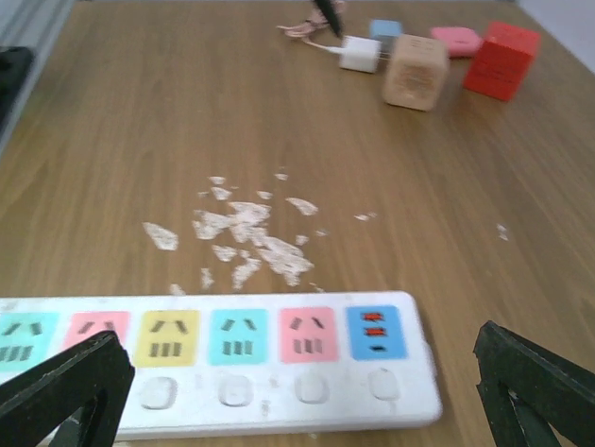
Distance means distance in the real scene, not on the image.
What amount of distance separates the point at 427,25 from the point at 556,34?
216 mm

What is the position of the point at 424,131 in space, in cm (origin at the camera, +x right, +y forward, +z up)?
(13.7, 39.6, 9.9)

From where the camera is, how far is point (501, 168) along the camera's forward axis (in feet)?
1.209

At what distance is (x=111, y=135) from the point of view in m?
0.364

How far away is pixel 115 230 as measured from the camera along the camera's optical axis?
0.975ft

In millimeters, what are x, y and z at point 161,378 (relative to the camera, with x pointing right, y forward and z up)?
(-76, 204, -86)

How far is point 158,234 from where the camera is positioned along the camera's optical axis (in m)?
0.297

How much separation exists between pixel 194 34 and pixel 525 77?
442 mm

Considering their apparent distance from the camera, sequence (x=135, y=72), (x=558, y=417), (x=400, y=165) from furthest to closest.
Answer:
(x=135, y=72) → (x=400, y=165) → (x=558, y=417)

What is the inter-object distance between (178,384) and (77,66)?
405 millimetres

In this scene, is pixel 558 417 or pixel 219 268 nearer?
pixel 558 417

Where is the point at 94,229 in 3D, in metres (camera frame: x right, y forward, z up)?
(-0.163, 0.297, -0.005)

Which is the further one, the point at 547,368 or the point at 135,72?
the point at 135,72

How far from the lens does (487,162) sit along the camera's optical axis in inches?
14.70

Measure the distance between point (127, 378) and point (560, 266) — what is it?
1.097 ft

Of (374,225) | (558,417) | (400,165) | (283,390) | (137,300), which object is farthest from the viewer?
(400,165)

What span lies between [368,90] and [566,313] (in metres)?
0.302

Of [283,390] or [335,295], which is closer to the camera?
[283,390]

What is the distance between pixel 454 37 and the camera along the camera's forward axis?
0.496m

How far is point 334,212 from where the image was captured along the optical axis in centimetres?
32.2

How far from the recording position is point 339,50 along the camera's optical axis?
46.2 centimetres

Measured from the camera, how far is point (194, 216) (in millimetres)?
310

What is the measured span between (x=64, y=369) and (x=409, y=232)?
282 mm
